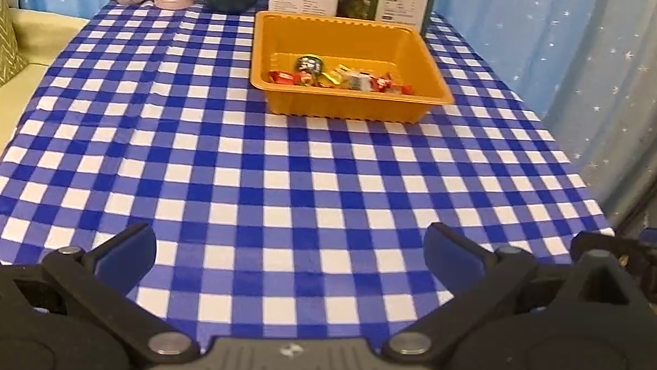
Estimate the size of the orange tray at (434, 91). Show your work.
Actual span ≈ 27.5 cm
Edge pixels: (251, 61), (443, 78)
Apparent span = √((443 - 251)² + (78 - 61)²) = 193 px
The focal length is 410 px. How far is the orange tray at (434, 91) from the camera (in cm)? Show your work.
Distance = focal length × actual span / apparent span = 410 × 27.5 / 193 = 58.4 cm
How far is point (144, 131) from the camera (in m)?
0.503
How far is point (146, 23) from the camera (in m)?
0.749
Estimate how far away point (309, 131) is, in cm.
54.2
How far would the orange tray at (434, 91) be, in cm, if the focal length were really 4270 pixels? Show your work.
Distance = focal length × actual span / apparent span = 4270 × 27.5 / 193 = 608.4 cm
